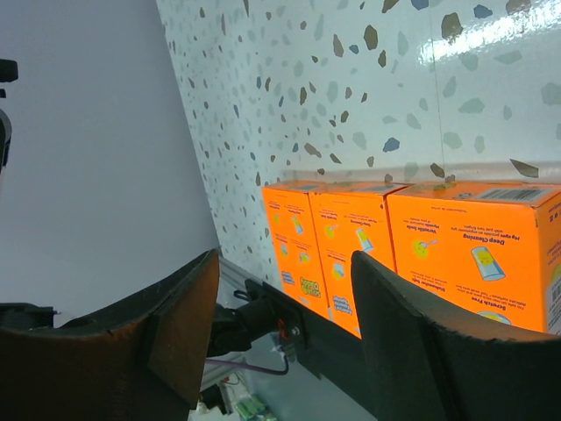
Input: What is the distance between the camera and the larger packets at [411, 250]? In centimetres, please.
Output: about 25.2 centimetres
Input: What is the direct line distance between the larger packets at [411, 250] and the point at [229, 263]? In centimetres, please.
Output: about 58.0 centimetres
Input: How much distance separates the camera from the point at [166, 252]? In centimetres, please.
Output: about 79.5 centimetres
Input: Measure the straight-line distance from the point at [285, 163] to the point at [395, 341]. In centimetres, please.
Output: about 37.6 centimetres
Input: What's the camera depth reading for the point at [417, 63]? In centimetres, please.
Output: about 25.1 centimetres
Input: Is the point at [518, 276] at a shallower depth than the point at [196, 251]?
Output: yes
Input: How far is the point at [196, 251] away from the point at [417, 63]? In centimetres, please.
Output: about 69.0 centimetres
